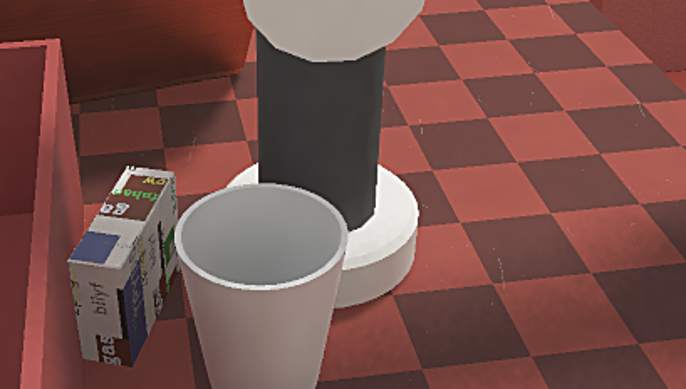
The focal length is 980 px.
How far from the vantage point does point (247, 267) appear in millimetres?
509

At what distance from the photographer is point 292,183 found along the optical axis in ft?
1.746

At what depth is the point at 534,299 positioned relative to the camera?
1.865 ft

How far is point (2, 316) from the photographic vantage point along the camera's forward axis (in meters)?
0.533

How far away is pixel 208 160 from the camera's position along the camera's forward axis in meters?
0.673

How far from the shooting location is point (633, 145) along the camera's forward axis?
0.705 meters

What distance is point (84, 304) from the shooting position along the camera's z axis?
1.603ft
